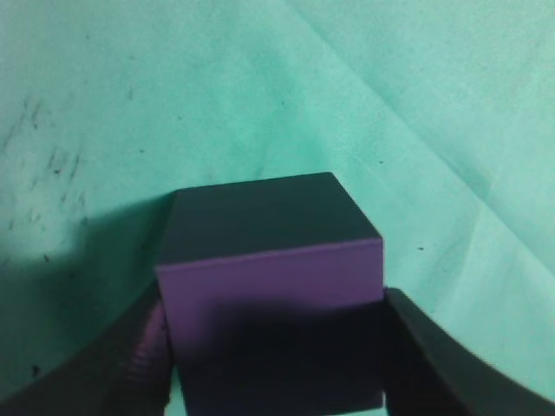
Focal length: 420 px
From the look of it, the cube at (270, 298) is 4.1 inches from the camera.
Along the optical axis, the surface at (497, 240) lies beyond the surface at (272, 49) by 1.4 inches.
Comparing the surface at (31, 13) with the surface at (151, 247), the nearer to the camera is the surface at (31, 13).
